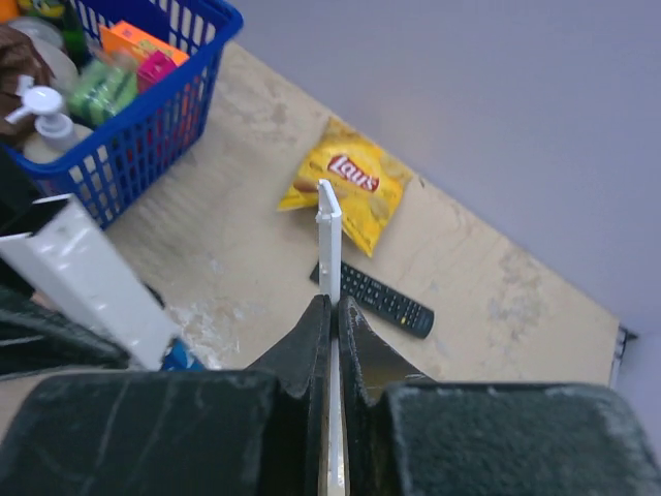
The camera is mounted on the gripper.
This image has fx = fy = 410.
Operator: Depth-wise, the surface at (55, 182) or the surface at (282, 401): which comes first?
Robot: the surface at (282, 401)
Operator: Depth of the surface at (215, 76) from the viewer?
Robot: 500 millimeters
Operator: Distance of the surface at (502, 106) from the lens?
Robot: 566 millimeters
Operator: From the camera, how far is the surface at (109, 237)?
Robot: 515 millimeters
